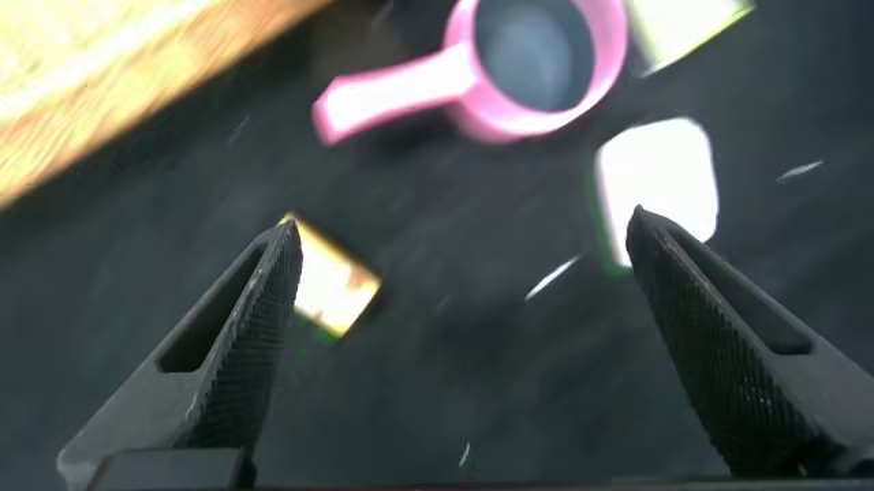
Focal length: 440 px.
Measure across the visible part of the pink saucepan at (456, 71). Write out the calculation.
True size ≈ 14.3 cm
Edges: (363, 72), (618, 70)
Size in the image = √((618 - 363)² + (72 - 70)²) = 255 px
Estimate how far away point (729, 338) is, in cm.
7.8
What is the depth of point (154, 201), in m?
0.25
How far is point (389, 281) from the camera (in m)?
0.28
